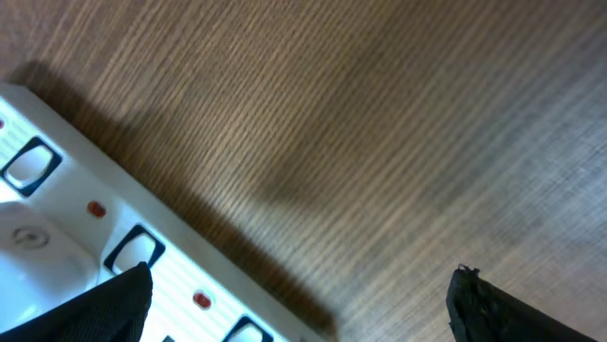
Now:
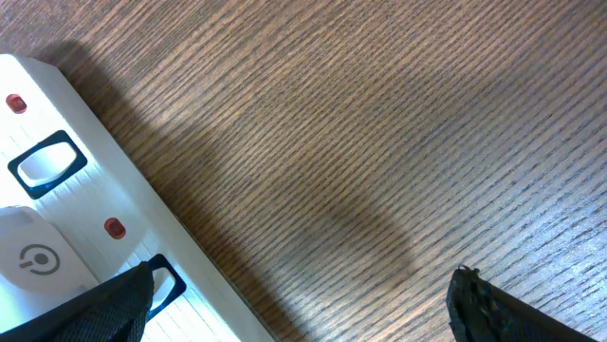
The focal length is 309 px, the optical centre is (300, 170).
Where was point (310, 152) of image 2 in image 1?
[251, 111]
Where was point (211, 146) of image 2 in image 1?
[167, 126]
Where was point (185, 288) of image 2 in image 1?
[165, 247]
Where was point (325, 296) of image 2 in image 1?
[294, 238]
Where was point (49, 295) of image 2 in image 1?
[42, 262]
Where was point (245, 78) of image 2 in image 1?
[181, 58]
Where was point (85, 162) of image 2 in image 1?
[61, 160]
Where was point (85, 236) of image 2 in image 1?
[73, 219]
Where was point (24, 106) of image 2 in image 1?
[2, 123]
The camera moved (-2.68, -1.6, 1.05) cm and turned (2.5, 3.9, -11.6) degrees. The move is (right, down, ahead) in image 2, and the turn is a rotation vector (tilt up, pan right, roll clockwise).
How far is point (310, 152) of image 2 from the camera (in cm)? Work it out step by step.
Match in image 1: (251, 111)
Lens distortion: small
Corrected for the turn = (251, 111) rotated by (-2.5, -3.9, 11.6) degrees = (241, 113)
Shift in x = 241 - 310 = -69 px
Pixels from centre = 241 - 300 = -59 px
Depth = (focal length * move right - pixels from centre * move ahead) / shift = (309 * (-2.68) - (-59) * 1.05) / (-69) = (-828.12 - (-61.95)) / (-69) = -766.17 / (-69) = 11.1 cm
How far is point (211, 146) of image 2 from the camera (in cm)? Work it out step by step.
Match in image 1: (167, 126)
Lens distortion: small
Corrected for the turn = (167, 126) rotated by (-2.5, -3.9, 11.6) degrees = (153, 110)
Shift in x = 153 - 211 = -58 px
Pixels from centre = 153 - 300 = -147 px
Depth = (focal length * move right - pixels from centre * move ahead) / shift = (309 * (-2.68) - (-147) * 1.05) / (-58) = (-828.12 - (-154.35)) / (-58) = -673.77 / (-58) = 11.6 cm
